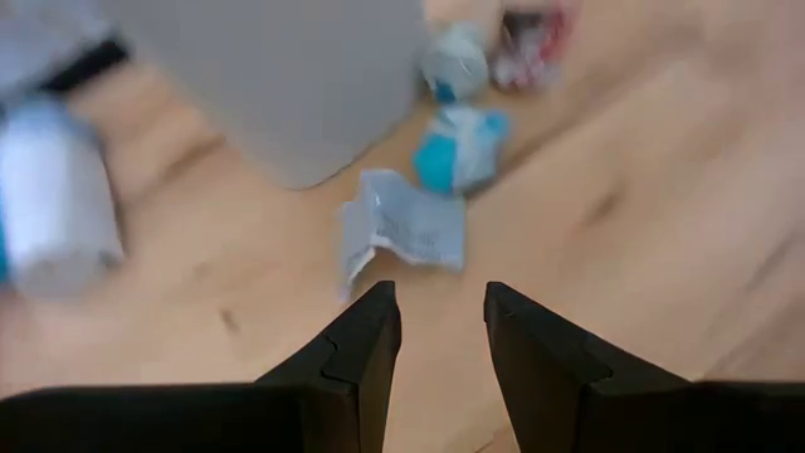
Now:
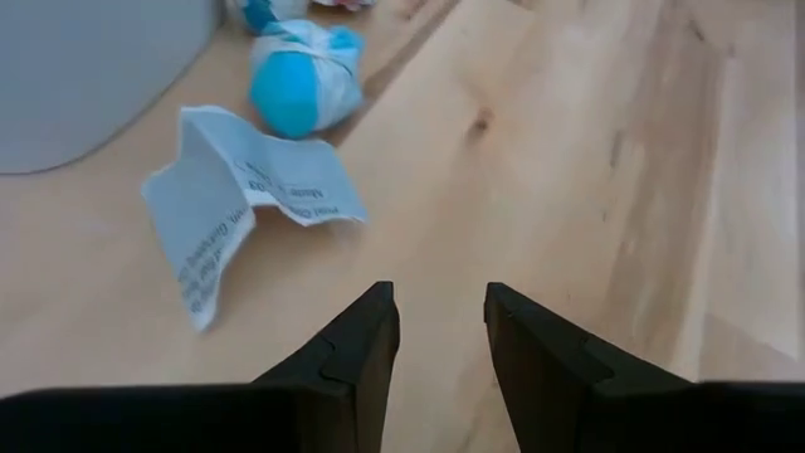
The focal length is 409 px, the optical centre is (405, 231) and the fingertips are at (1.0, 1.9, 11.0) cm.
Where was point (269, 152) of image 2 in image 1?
[414, 205]
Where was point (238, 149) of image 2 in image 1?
[389, 202]
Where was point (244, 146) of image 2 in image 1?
[395, 200]
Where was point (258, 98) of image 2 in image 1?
[417, 166]
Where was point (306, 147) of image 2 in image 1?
[443, 205]
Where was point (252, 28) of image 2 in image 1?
[438, 105]
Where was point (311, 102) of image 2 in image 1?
[449, 173]
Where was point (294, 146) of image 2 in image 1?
[436, 202]
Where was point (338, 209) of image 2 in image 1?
[441, 256]
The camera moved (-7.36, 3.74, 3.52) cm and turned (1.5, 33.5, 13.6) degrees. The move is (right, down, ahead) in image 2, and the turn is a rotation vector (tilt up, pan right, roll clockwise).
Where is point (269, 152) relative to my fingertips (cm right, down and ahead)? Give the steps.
Match in image 1: (414, 205)
Lens distortion: small
Corrected for the turn = (414, 205) rotated by (-1.5, -33.5, -13.6) degrees = (143, 243)
Parallax in x = 143 − 269 = -126 px
Pixels from centre = 143 − 405 = -262 px
Depth = (focal length × move right − pixels from centre × move ahead) ÷ parallax = (409 × (-7.36) − (-262) × 3.52) ÷ (-126) = (-3010.24 − (-922.24)) ÷ (-126) = -2088 ÷ (-126) = 16.6 cm
Right of the camera = (x − centre x) × depth ÷ focal length = (269 − 405) × 16.6 ÷ 409 = -5.5 cm
Down from the camera = (y − centre y) × depth ÷ focal length = (152 − 231) × 16.6 ÷ 409 = -3.2 cm
Offset = (right, down, depth) − fingertips = (-5.5, -3.2, 16.6) − (1.0, 1.9, 11.0) = (-6.5, -5.1, 5.6) cm
Between the fingers? no
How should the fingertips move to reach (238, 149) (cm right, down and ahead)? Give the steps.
Match in image 1: (389, 202)
Lens distortion: small
Corrected for the turn = (389, 202) rotated by (-1.5, -33.5, -13.6) degrees = (106, 247)
Parallax in x = 106 − 238 = -132 px
Pixels from centre = 106 − 405 = -299 px
Depth = (focal length × move right − pixels from centre × move ahead) ÷ parallax = (409 × (-7.36) − (-299) × 3.52) ÷ (-132) = (-3010.24 − (-1052.48)) ÷ (-132) = -1957.76 ÷ (-132) = 14.8 cm
Right of the camera = (x − centre x) × depth ÷ focal length = (238 − 405) × 14.8 ÷ 409 = -6.0 cm
Down from the camera = (y − centre y) × depth ÷ focal length = (149 − 231) × 14.8 ÷ 409 = -3.0 cm
Offset = (right, down, depth) − fingertips = (-6.0, -3.0, 14.8) − (1.0, 1.9, 11.0) = (-7.0, -4.9, 3.8) cm
Between the fingers? no
